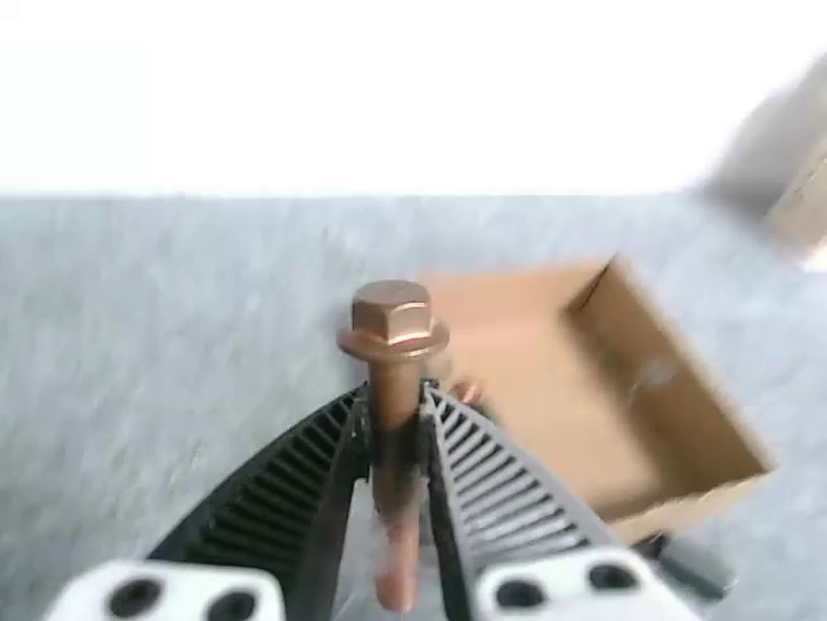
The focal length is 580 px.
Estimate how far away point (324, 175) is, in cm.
45.7
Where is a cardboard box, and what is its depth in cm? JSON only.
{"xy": [592, 387], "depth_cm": 36.7}
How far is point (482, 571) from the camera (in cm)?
7.7
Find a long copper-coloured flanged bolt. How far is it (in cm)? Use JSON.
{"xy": [394, 333], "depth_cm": 10.8}
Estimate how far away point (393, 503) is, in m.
0.12
